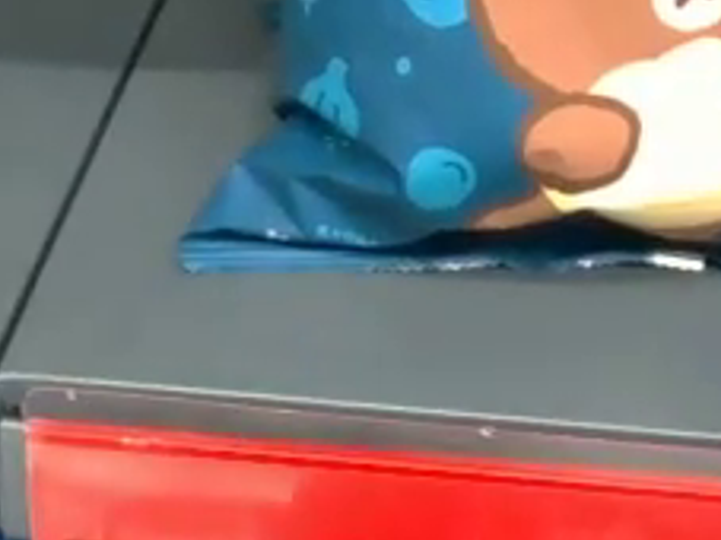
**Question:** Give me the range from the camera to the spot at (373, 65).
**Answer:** approx. 225 millimeters

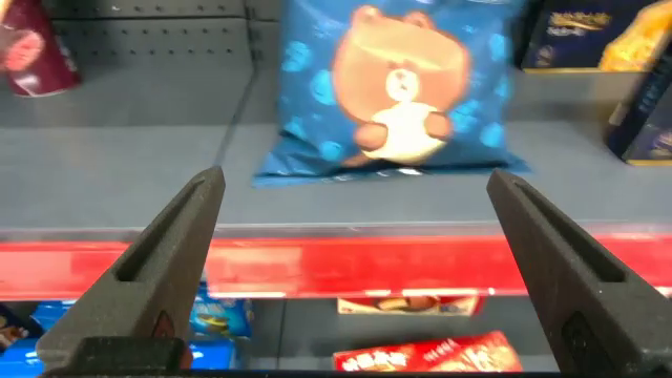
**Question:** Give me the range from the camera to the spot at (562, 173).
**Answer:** approx. 274 millimeters

